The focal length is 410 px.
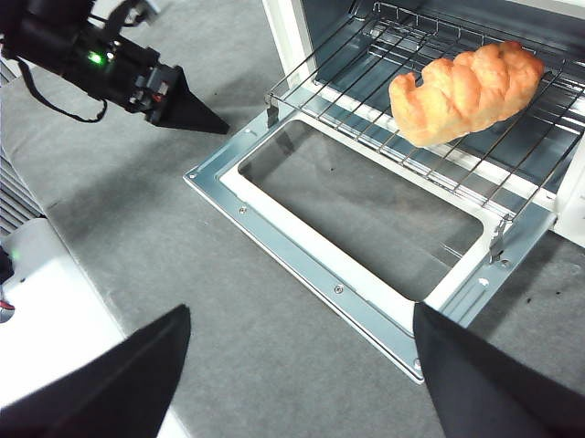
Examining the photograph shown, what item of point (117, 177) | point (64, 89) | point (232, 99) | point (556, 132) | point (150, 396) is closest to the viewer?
point (150, 396)

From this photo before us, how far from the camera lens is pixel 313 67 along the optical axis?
431 millimetres

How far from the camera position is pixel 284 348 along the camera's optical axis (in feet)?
1.12

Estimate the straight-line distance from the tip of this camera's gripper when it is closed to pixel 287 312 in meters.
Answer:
0.24

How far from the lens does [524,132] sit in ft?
1.26

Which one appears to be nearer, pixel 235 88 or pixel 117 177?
pixel 117 177

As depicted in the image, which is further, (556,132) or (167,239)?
(167,239)

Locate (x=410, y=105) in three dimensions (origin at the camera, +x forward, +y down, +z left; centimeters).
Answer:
(29.9, -8.2, -8.0)

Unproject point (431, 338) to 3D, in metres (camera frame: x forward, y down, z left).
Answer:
(0.105, 0.031, -0.033)

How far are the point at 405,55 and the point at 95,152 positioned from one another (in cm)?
39.8

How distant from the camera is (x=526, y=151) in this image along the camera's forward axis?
0.37 metres

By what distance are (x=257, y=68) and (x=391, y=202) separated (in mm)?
285

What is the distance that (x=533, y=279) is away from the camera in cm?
33.0

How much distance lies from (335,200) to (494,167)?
14.7 cm

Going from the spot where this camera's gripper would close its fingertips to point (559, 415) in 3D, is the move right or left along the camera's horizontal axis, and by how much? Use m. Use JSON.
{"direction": "right", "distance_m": 0.042}

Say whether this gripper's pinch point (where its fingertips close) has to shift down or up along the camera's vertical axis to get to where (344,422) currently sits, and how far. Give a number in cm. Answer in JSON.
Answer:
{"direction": "down", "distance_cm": 12.0}

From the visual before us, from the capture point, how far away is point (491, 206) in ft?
1.09

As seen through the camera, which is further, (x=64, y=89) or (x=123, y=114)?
(x=64, y=89)

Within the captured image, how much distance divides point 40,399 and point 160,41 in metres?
0.67

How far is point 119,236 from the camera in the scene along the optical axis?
445 millimetres

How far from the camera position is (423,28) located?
0.46 meters

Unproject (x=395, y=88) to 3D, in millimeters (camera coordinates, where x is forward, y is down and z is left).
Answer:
(309, -97, -71)

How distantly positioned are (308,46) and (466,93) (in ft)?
0.60

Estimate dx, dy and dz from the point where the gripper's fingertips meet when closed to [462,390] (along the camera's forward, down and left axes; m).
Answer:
(-0.032, 0.008, -0.035)

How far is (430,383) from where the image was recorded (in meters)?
0.11

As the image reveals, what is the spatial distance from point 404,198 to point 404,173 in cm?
3.0

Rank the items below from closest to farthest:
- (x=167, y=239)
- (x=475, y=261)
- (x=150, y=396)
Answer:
(x=150, y=396) < (x=475, y=261) < (x=167, y=239)
